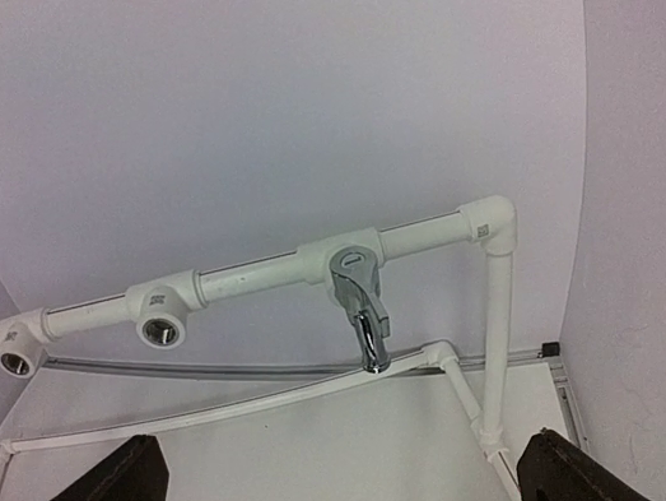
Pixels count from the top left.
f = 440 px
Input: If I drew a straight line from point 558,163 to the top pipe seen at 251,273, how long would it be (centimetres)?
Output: 42.8 centimeters.
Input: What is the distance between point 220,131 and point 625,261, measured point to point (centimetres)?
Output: 53.8 centimeters.
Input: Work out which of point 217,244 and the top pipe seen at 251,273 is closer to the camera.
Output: The top pipe seen at 251,273.
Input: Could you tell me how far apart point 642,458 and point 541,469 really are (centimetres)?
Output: 43.8 centimeters.
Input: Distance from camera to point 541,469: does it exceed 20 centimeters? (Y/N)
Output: N.
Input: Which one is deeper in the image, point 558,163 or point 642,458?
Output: Point 558,163.
